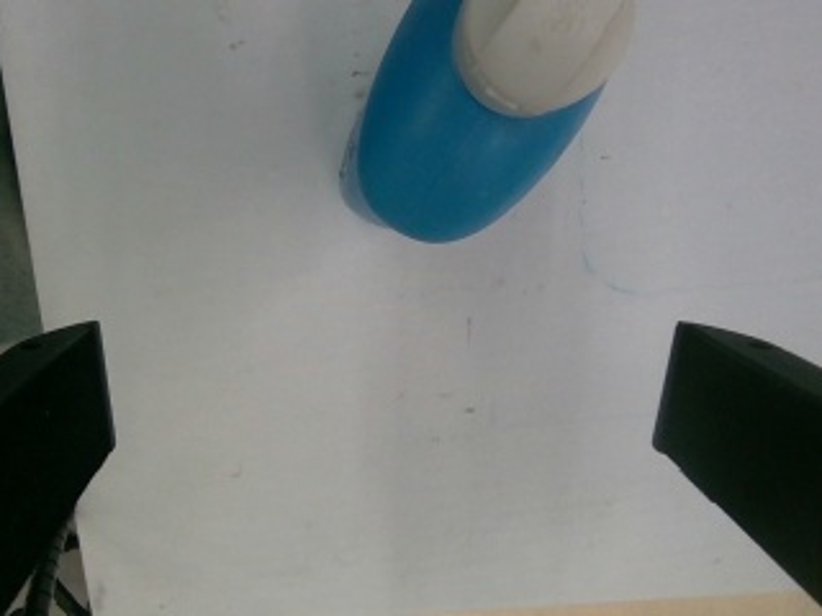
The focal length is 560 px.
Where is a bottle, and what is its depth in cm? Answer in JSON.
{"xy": [497, 65], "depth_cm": 11.1}
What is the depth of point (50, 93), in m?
0.283
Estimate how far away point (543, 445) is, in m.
0.321
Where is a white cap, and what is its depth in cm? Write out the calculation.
Location: (540, 47)
Edge pixels: (458, 57), (620, 57)
Apparent span = 620 − 458 = 162 px
Actual span ≈ 3.1 cm
Distance = focal length × actual span / apparent span = 560 × 3.1 / 162 = 10.7 cm
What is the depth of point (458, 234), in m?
0.156
